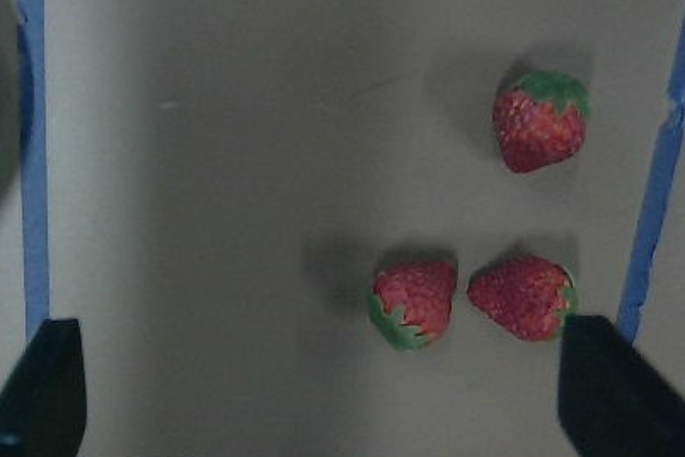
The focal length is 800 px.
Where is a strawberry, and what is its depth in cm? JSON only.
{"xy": [542, 113], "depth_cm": 26.4}
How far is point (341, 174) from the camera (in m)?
0.300
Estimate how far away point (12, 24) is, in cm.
28.2
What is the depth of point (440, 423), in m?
0.336
